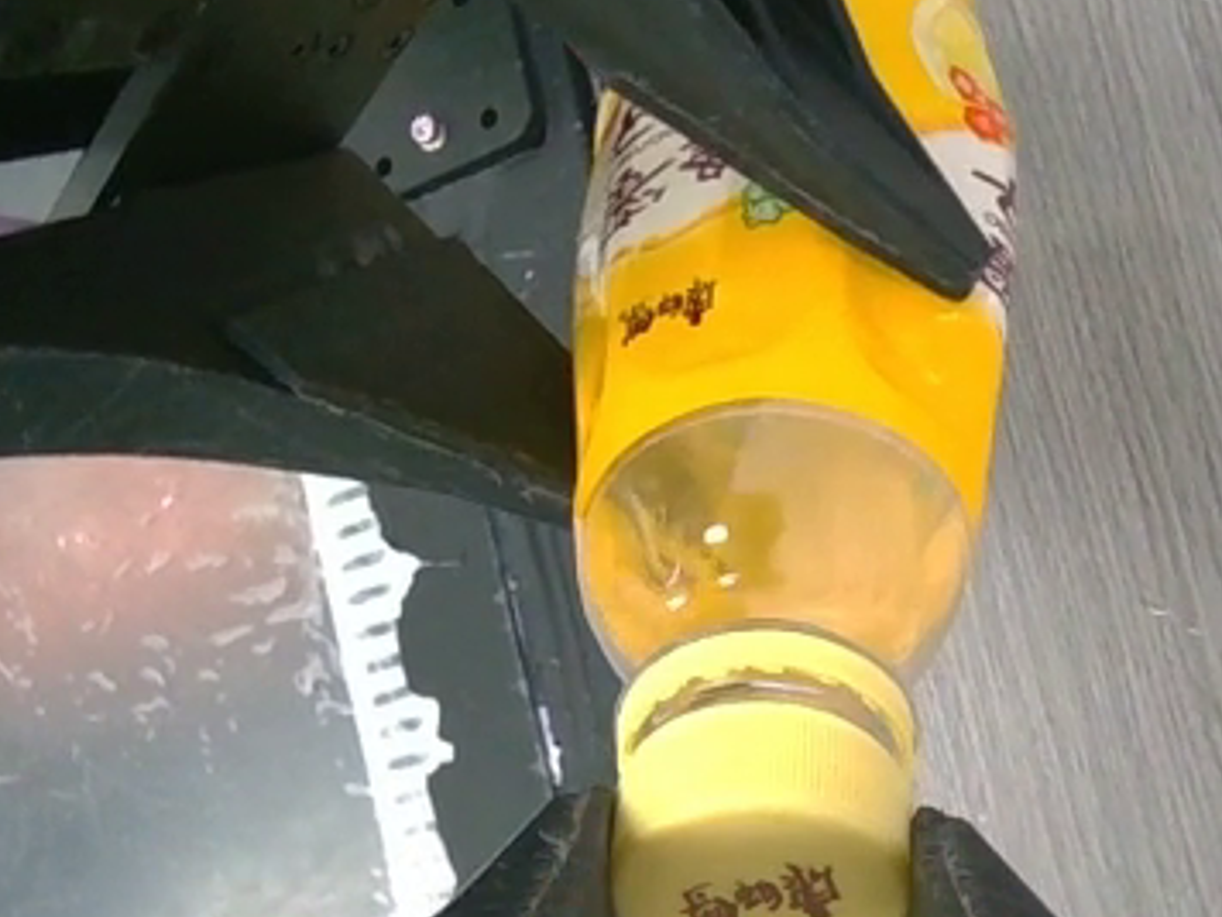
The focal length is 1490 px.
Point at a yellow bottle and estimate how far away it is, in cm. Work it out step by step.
Position in the image: (787, 376)
Edges: (580, 406), (990, 443)
Span in the image = sqrt((990 - 580)^2 + (443 - 406)^2) = 412 px
Real span: about 5.0 cm
Depth = focal length * real span / span in the image = 1490 * 5.0 / 412 = 18.1 cm
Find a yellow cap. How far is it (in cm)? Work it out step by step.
Position in the image: (767, 788)
Edges: (618, 806), (906, 817)
Span in the image = sqrt((906 - 618)^2 + (817 - 806)^2) = 288 px
Real span: about 2.7 cm
Depth = focal length * real span / span in the image = 1490 * 2.7 / 288 = 14.0 cm
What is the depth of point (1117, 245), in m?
0.389
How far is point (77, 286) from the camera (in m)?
0.166
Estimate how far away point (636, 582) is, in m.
0.168
